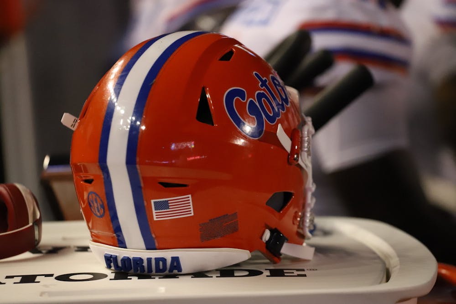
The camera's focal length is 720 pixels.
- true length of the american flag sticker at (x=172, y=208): 0.04 m
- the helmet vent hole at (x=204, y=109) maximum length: 0.04 m
